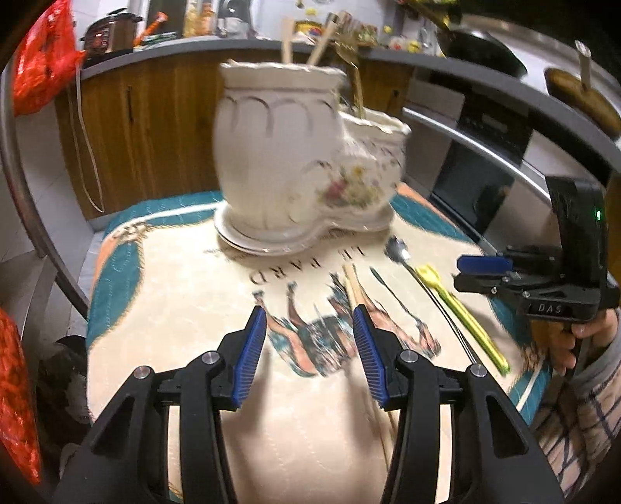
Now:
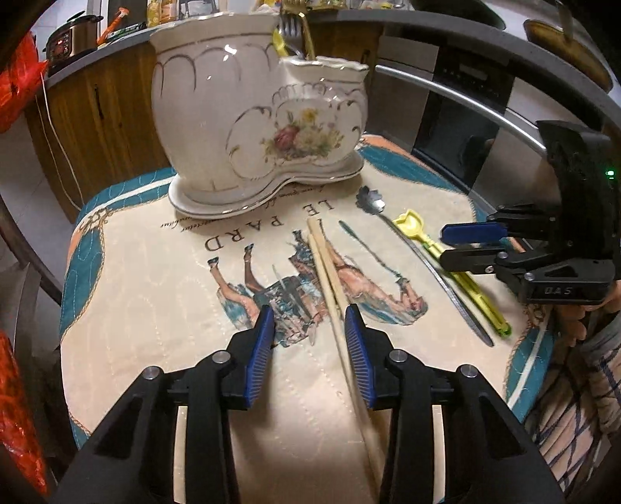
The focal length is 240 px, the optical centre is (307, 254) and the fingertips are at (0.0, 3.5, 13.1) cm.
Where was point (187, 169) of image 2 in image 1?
[243, 206]
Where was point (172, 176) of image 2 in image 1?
[214, 203]
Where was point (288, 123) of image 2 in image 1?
[340, 177]
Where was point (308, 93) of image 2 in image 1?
[360, 150]
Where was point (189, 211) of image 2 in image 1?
[239, 244]
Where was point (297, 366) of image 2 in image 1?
[334, 393]
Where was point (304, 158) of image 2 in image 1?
[346, 208]
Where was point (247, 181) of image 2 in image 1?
[296, 224]
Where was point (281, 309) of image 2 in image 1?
[320, 343]
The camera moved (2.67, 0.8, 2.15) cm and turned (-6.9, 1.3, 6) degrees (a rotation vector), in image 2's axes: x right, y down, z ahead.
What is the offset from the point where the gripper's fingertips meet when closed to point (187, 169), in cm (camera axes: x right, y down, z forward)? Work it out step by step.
In image 1: (243, 206)
Lens distortion: too large to triangulate
Depth ≈ 14.2 cm
Right of the camera ≈ -8.2 cm
Down from the camera ≈ -5.8 cm
From the fingertips = (right, down, depth) − fingertips = (-8.2, -5.8, 14.2) − (0.0, 3.5, 13.1) = (-8.2, -9.3, 1.1) cm
Would the fingertips close on that exact spot? no
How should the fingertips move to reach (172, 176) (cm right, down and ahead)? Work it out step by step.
In image 1: (214, 203)
Lens distortion: too large to triangulate
Depth ≈ 21.5 cm
Right of the camera ≈ -14.4 cm
Down from the camera ≈ -8.2 cm
From the fingertips = (right, down, depth) − fingertips = (-14.4, -8.2, 21.5) − (0.0, 3.5, 13.1) = (-14.4, -11.7, 8.4) cm
Would the fingertips close on that exact spot? no
